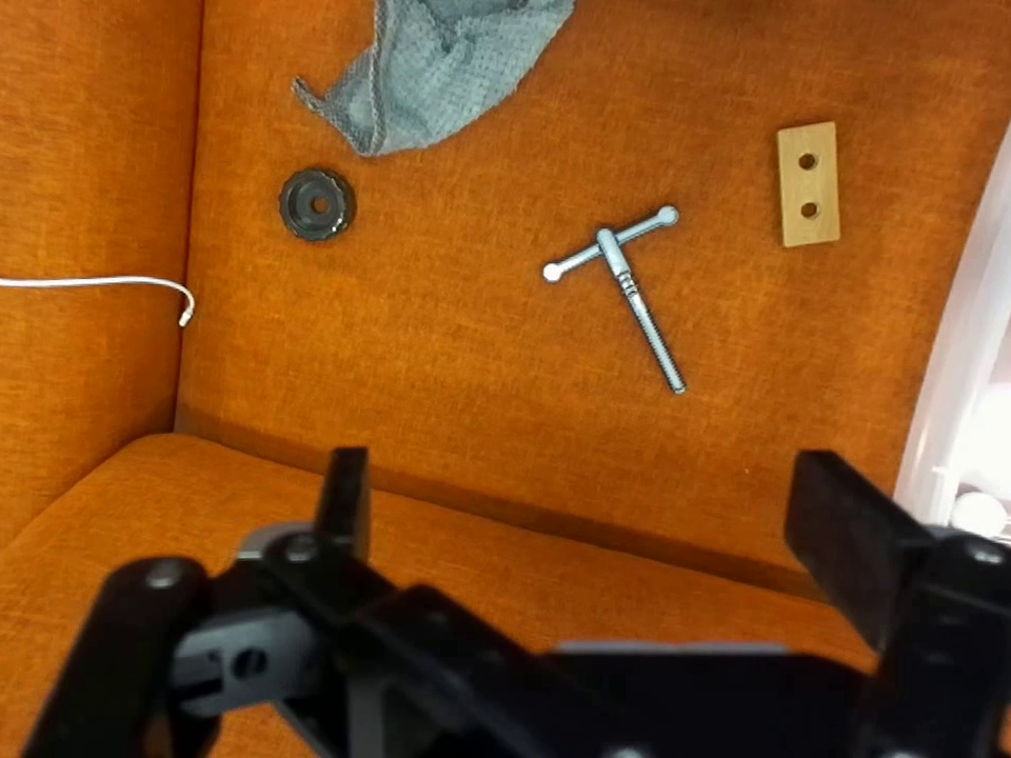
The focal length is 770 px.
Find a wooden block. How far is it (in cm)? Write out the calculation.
Position in the image: (810, 184)
Opposite edges: (805, 126), (812, 243)
Apparent size = √((812 − 805)² + (243 − 126)²) = 117 px
Actual size ≈ 8.8 cm
Distance = focal length × actual size ÷ apparent size = 770 × 8.8 ÷ 117 = 57.9 cm
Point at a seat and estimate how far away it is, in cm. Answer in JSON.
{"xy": [440, 359], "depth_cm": 69.1}
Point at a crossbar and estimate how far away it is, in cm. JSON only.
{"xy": [583, 258], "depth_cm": 64.2}
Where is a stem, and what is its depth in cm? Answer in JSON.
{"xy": [651, 334], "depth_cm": 64.5}
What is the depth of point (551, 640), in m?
0.55
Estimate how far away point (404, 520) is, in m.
0.67
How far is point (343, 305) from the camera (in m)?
0.70
